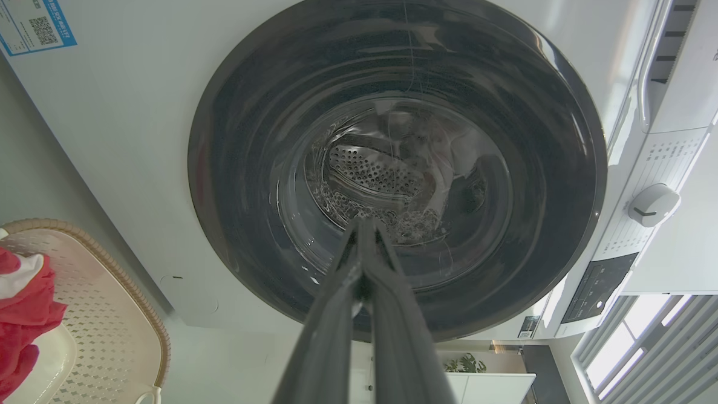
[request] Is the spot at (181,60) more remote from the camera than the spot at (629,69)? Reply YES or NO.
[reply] YES
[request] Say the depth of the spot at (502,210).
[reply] 39cm
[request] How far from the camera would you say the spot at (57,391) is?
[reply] 35cm
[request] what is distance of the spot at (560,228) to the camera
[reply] 35cm
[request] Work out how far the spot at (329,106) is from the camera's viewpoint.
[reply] 33cm
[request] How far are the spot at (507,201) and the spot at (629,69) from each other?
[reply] 18cm
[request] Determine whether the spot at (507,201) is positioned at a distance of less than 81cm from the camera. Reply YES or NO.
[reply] YES
